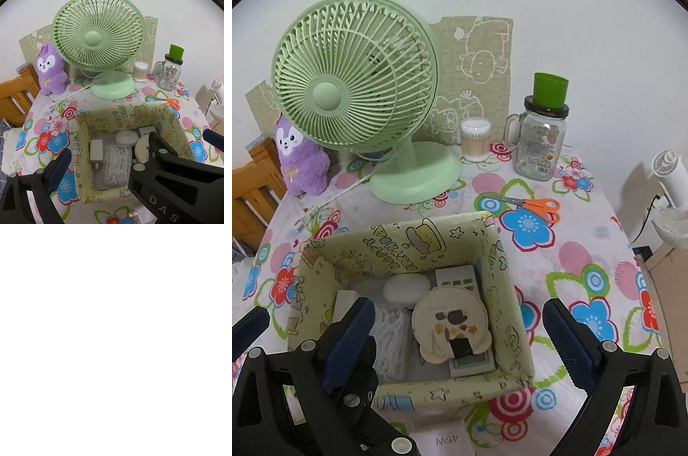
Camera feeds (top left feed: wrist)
Q1. Tell me how far into the scene the white charger plug at column 96, row 151 sits, measured from the camera.
A1. ~0.198 meters

Q2. Distance from camera: which is greater, the white oval case at column 126, row 137 or the purple plush at column 51, row 72?
A2. the purple plush

Q3. How far is the purple plush at column 51, row 72 located from the white oval case at column 126, row 137?
A3. ~0.341 meters

Q4. Could you figure out which of the surface at column 133, row 90 and the green desk fan at column 99, row 38 is farther away?
A4. the surface at column 133, row 90

Q5. Less than 0.3 meters between the lens and the pale yellow cartoon-print fabric box at column 80, row 137?
A5. yes

